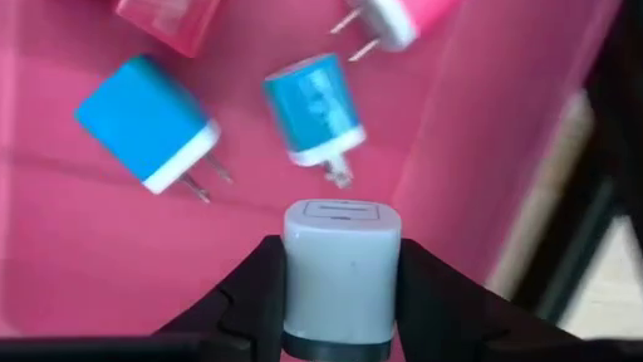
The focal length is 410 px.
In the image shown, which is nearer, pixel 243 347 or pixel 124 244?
pixel 243 347

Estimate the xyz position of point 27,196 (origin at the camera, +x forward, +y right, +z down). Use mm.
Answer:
(170, -128, 7)

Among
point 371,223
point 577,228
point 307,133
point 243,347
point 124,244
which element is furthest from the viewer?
point 577,228

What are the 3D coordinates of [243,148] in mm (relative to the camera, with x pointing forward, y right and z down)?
(186, -36, -15)

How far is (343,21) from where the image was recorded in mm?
179

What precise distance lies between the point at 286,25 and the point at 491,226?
0.386 feet

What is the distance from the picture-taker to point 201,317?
0.063m

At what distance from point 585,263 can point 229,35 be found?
0.814 ft

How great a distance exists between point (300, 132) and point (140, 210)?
0.085 metres

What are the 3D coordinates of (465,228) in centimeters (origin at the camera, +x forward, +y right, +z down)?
(17.6, 6.1, 2.0)

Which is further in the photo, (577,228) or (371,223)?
(577,228)

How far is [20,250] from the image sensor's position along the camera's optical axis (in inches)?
6.92

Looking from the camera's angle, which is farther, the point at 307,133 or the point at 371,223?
the point at 307,133

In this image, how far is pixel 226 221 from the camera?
0.641ft

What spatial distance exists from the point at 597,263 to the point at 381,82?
187 millimetres

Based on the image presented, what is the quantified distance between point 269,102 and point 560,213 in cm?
18.5

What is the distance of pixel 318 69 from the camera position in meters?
0.156

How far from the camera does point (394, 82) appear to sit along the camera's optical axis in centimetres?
19.4

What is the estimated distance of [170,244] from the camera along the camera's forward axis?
192mm

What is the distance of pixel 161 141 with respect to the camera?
0.146 meters

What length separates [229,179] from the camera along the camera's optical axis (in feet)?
0.621

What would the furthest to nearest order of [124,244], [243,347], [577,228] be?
1. [577,228]
2. [124,244]
3. [243,347]

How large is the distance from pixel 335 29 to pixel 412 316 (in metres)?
0.133
